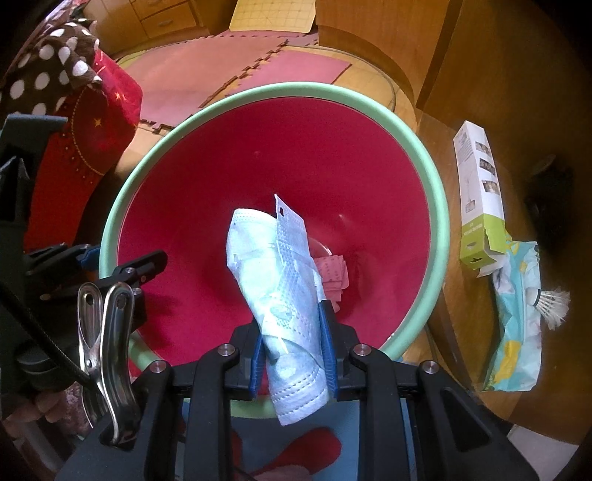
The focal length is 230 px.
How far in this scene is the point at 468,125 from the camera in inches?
9.29

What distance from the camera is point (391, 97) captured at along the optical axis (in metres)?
0.479

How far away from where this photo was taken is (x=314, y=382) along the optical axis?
87 mm

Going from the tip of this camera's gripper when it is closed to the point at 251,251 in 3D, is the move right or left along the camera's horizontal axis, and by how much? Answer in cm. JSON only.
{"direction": "left", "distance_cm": 2.5}

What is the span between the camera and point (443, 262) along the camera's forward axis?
0.111 meters

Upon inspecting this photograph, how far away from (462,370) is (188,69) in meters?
1.128

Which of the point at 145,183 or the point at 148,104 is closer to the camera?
the point at 145,183

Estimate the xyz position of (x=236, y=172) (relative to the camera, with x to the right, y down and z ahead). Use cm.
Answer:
(-6.5, -8.2, 23.1)

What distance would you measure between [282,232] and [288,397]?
0.084 metres

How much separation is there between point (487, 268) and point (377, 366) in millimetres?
246

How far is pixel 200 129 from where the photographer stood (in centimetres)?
17.8

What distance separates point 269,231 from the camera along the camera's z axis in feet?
0.395

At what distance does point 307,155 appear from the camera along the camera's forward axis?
21.6 centimetres

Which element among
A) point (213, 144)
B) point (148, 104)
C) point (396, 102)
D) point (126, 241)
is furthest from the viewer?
point (148, 104)

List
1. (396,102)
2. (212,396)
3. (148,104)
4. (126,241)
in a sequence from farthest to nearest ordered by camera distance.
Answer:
(148,104), (396,102), (126,241), (212,396)

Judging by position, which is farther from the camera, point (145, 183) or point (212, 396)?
point (145, 183)

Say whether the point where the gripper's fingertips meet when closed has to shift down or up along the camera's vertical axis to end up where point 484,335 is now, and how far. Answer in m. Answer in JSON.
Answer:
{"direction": "down", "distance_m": 0.078}

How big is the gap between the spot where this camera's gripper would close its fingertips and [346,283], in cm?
22.1

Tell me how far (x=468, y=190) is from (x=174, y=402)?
358mm

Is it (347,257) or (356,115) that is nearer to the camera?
(356,115)

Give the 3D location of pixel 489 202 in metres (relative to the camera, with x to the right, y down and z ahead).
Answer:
(0.236, -0.056, 0.201)

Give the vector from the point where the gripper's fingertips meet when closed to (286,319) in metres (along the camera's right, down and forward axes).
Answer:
(-0.006, -0.005, -0.031)

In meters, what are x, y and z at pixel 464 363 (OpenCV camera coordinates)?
(0.214, 0.147, 0.205)

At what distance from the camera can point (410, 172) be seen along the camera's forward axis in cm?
14.3

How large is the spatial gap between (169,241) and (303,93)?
187 millimetres

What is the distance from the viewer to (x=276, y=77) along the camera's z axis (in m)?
0.517

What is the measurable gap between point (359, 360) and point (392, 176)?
14.3 centimetres
